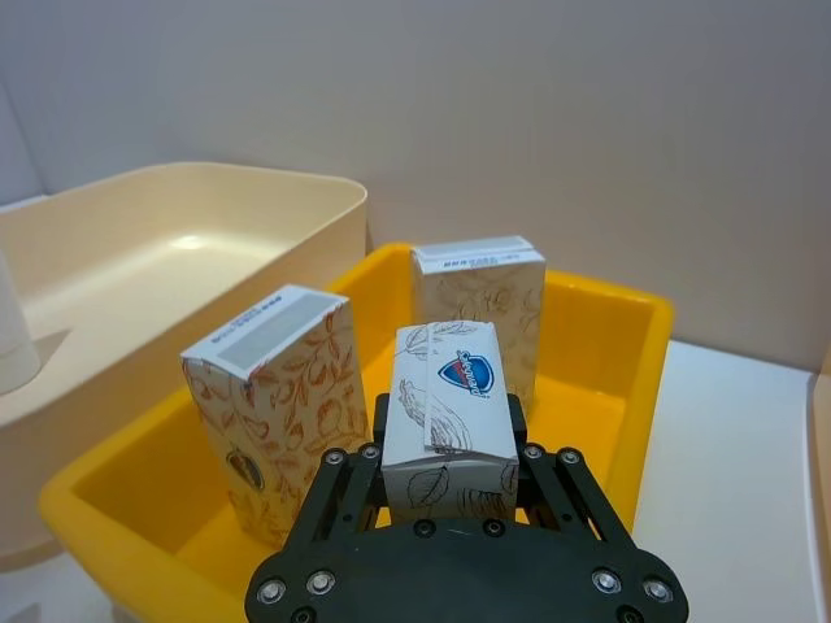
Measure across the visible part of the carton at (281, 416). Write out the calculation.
True size ~ 6.6 cm
Opposite edges: (210, 442), (362, 387)
Apparent size = sqrt((362 - 210)**2 + (442 - 387)**2) = 162 px
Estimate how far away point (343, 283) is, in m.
0.294
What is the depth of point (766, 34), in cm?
26.7
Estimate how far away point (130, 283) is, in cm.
44.9
